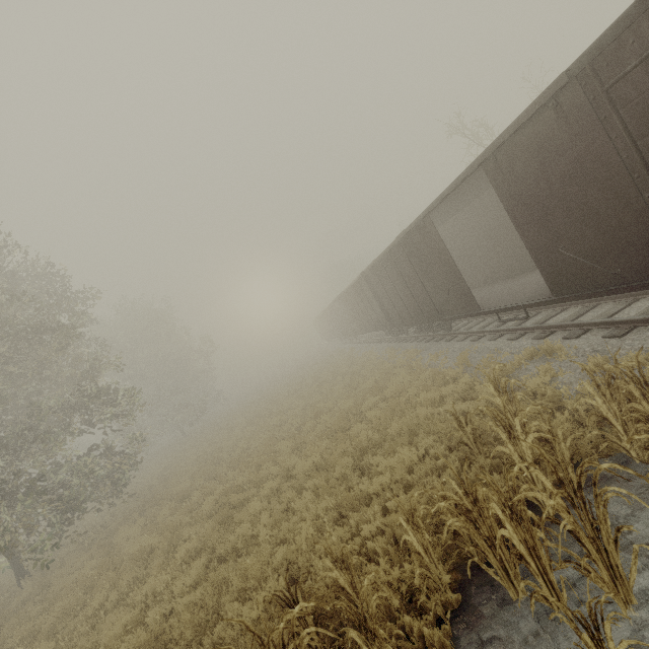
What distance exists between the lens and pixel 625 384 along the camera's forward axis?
14.3 ft

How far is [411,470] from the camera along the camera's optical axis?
7070 mm

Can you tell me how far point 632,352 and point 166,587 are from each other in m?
11.3

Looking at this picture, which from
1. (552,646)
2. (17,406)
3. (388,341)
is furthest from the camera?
(388,341)

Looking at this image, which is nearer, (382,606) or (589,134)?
(382,606)

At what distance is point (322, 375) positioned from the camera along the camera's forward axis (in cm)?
2530

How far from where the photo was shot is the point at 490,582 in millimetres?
4164

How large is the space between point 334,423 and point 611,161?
10600 millimetres

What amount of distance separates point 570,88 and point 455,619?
761 centimetres

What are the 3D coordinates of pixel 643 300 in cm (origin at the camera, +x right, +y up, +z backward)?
(767, 57, -780)

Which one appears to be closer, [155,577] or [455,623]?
[455,623]

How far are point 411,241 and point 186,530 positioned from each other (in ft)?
39.2

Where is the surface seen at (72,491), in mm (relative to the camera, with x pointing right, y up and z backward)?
(-10538, -6976, -13570)

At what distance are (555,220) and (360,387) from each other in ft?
36.2

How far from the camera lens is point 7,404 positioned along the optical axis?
13594 millimetres

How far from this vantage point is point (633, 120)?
14.9 feet

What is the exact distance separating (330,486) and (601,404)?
6074 mm

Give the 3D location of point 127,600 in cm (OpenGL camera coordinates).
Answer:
(-486, -681, -800)

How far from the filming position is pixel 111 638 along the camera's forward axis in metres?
6.46

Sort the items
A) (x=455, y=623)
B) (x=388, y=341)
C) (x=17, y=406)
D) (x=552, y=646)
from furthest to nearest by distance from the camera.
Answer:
(x=388, y=341)
(x=17, y=406)
(x=455, y=623)
(x=552, y=646)

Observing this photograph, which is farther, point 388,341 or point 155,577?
point 388,341

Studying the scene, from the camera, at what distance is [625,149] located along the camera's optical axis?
4.78 meters

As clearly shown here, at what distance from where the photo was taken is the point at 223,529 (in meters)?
8.95
